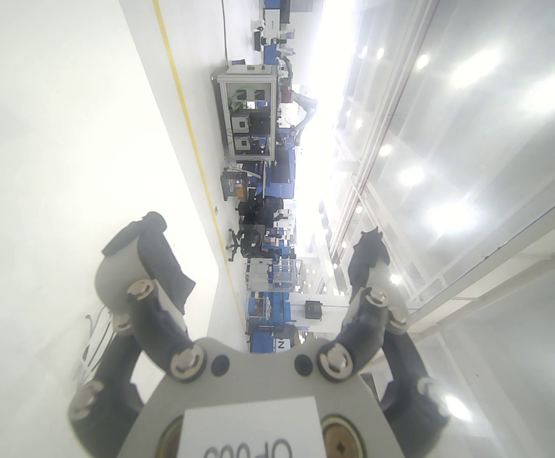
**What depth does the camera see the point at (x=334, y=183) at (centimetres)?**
approximately 655.1 cm

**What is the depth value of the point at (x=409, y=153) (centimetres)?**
approximately 433.0 cm

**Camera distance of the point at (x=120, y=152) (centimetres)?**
approximately 33.6 cm

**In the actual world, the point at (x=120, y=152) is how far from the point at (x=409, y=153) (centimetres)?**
approximately 549.6 cm

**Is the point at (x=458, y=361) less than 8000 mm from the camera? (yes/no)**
yes

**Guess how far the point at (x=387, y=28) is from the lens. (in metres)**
approximately 4.726 m

